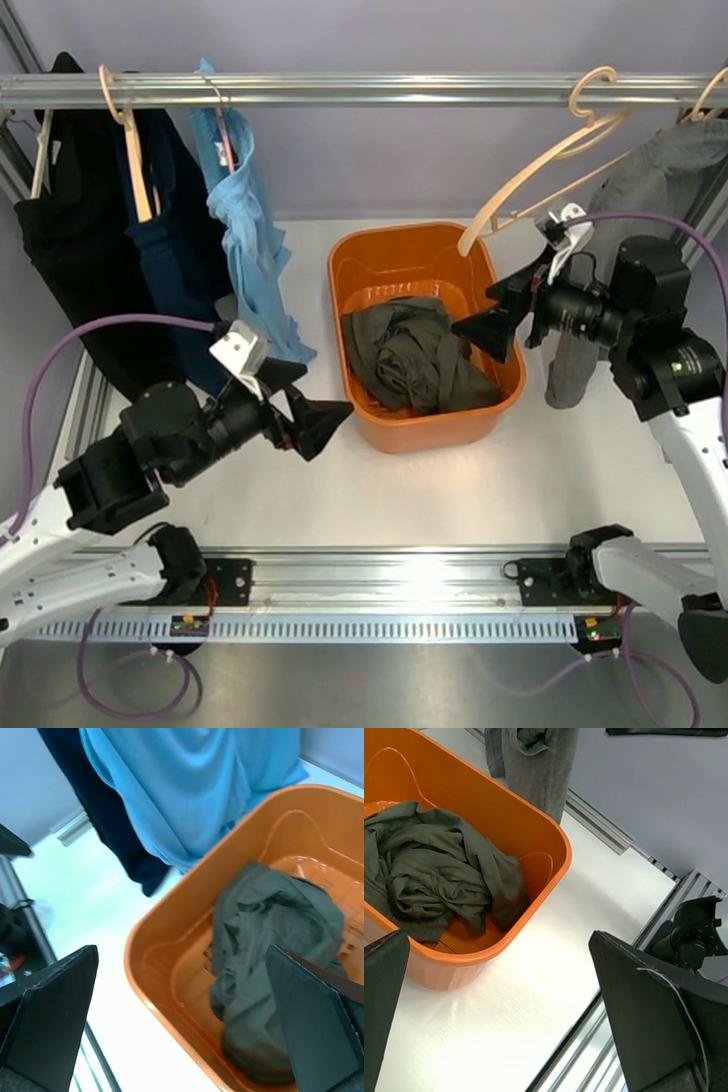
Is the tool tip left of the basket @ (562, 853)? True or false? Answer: true
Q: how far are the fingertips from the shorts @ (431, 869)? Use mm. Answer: roughly 283 mm
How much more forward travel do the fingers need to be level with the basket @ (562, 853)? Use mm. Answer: roughly 245 mm
